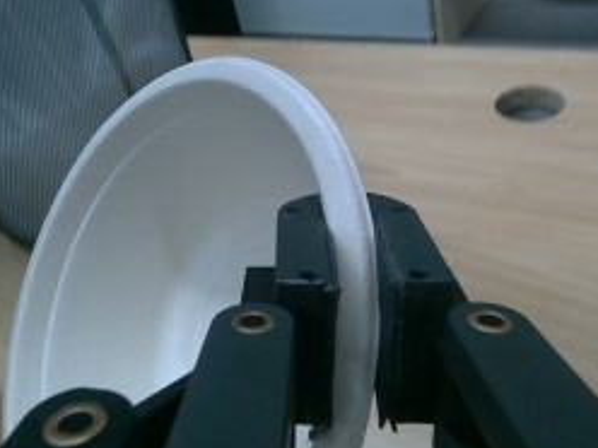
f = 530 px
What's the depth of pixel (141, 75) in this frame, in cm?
34.1
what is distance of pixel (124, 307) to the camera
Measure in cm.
20.1
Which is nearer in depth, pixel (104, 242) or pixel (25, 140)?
pixel (104, 242)
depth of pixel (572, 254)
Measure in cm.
29.3
